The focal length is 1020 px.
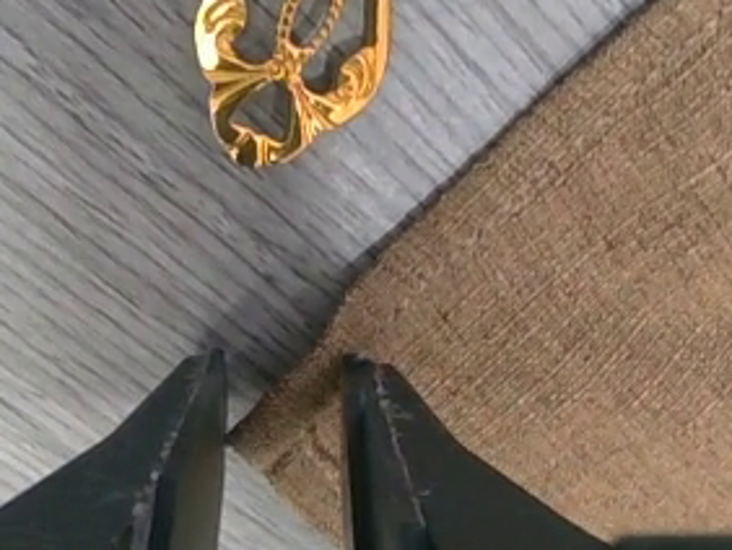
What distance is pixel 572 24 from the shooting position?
0.14 metres

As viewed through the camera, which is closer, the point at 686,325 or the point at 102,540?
the point at 102,540

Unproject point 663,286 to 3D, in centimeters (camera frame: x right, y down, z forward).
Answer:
(4.6, 0.2, 16.2)

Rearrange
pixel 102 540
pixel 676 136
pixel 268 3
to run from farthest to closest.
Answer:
pixel 676 136
pixel 268 3
pixel 102 540

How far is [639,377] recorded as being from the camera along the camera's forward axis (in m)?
0.17

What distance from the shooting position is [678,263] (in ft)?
0.53

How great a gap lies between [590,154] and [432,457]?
6.3 cm

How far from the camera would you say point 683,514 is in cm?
18.4

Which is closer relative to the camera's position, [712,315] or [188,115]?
[188,115]

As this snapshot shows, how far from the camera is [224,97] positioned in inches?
5.16

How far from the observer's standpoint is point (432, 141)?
14.3 centimetres

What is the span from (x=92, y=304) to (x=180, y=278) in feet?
0.04

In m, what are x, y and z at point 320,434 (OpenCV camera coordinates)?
(-0.007, 0.025, 0.158)

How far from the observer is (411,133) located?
142mm

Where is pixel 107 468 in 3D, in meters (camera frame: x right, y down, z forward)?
(-0.025, 0.019, 0.098)

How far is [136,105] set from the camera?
0.433ft

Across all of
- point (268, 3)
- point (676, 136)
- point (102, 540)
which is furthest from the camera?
point (676, 136)

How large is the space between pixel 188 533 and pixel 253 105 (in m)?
0.06

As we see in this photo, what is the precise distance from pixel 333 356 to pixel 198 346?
20mm

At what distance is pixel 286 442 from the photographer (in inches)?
6.20

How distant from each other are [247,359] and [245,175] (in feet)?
0.10

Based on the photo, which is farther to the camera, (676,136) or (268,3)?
(676,136)
